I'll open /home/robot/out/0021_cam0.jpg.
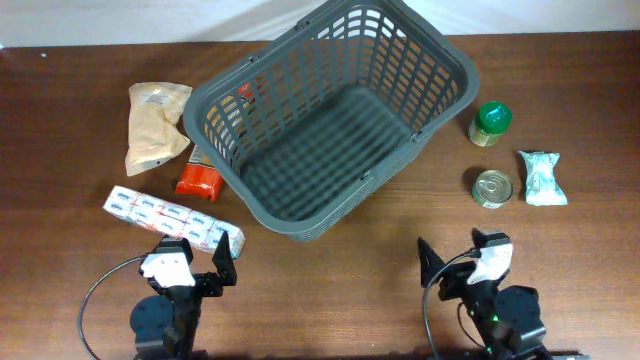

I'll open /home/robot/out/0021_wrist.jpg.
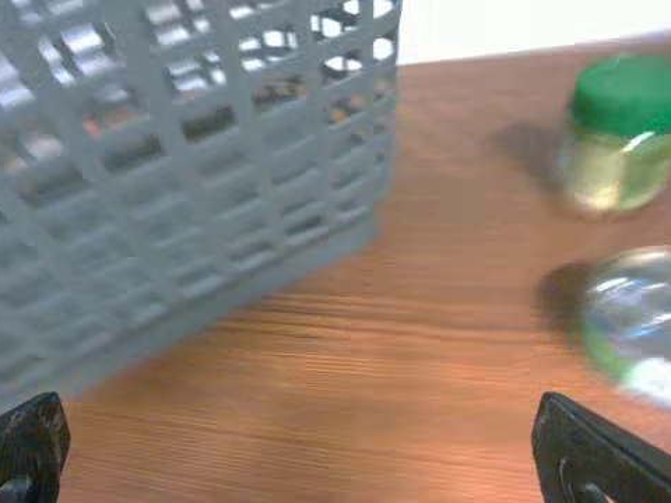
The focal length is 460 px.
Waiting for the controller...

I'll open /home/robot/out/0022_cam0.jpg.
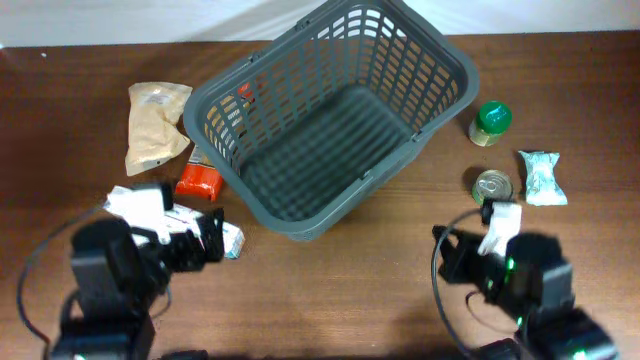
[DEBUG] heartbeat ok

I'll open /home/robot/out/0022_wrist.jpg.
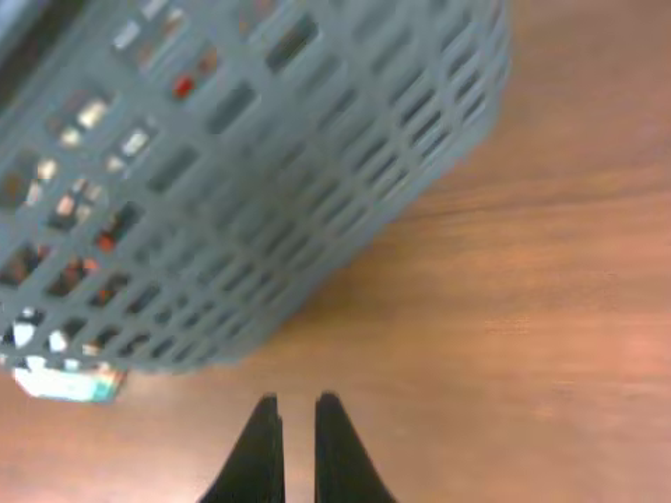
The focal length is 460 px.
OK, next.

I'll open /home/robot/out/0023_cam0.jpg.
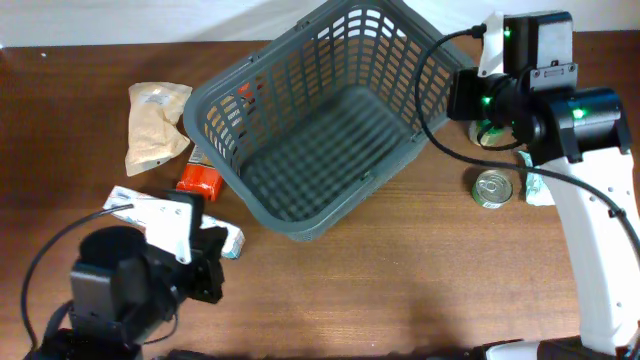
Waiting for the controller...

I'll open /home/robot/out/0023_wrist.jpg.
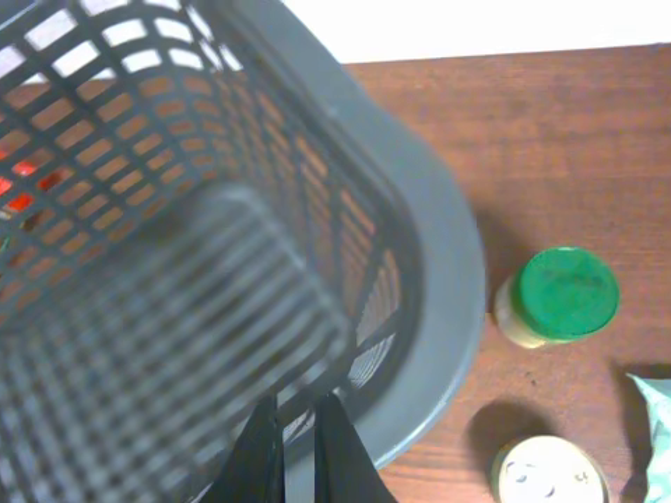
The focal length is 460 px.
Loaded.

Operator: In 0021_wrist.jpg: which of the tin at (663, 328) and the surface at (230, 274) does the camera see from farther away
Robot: the surface at (230, 274)
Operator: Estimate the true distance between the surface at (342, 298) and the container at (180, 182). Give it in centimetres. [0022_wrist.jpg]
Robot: 18.2 cm
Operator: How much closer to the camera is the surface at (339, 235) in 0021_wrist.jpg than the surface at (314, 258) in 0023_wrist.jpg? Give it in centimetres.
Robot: 8.8 cm
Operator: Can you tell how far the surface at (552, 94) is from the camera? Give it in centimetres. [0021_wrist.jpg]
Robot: 46.2 cm
